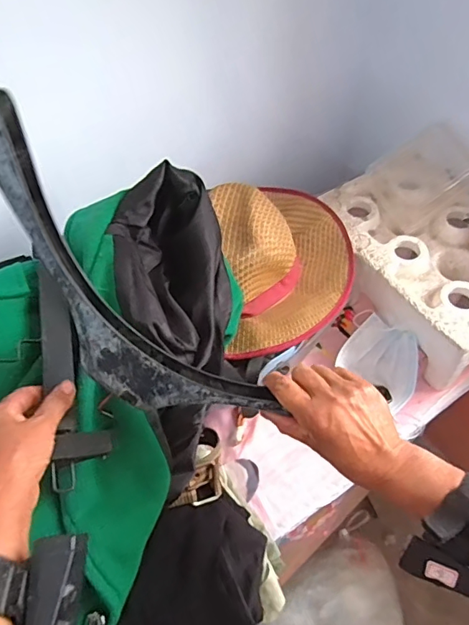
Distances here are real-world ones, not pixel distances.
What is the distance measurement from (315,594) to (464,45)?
3.488 ft

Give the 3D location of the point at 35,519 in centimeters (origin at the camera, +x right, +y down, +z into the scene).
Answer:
(-19.7, 20.6, 48.9)

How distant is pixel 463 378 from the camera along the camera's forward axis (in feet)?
2.46

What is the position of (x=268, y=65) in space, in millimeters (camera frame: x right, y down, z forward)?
(67, -482, 975)

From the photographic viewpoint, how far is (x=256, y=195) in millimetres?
729

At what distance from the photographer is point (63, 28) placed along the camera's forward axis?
3.053ft

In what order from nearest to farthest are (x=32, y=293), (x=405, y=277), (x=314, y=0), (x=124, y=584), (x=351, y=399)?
(x=351, y=399) → (x=124, y=584) → (x=32, y=293) → (x=405, y=277) → (x=314, y=0)

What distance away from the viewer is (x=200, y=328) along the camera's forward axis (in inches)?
22.12

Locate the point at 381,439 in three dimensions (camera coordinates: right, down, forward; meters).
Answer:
(0.129, 0.112, 0.420)

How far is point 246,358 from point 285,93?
62.8cm

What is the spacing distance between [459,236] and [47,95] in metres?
0.80

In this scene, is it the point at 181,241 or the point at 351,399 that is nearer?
the point at 351,399

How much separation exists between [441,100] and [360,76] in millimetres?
162

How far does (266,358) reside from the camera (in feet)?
2.08

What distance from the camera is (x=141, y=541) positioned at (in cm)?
51.6

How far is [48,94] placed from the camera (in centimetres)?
97.5

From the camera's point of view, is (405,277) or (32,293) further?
(405,277)

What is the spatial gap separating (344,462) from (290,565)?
0.50 metres

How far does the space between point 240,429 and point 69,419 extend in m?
0.31

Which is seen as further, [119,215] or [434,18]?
[434,18]

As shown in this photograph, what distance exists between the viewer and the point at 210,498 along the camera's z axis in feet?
1.94

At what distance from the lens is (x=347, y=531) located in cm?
108.4

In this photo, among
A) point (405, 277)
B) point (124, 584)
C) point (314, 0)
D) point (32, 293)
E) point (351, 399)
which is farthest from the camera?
point (314, 0)
